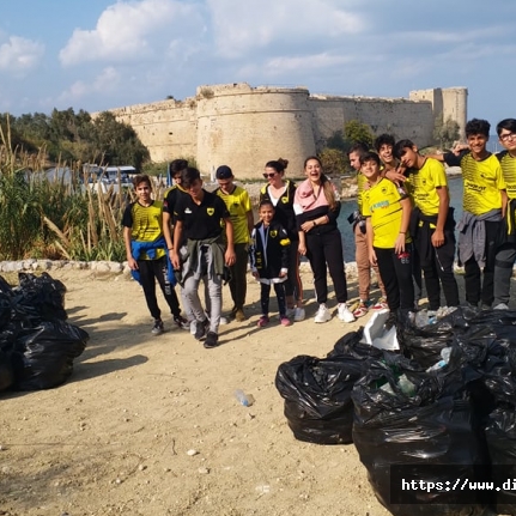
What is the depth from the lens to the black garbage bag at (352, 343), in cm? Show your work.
Edges: (330, 351), (383, 354)
Physical span across the view ~ 33.6 cm
Span in the image = sqrt((383 - 330)**2 + (354 - 351)**2) = 53 px
Focal length ~ 590 px
Depth = focal length * physical span / span in the image = 590 * 33.6 / 53 = 374.0 cm
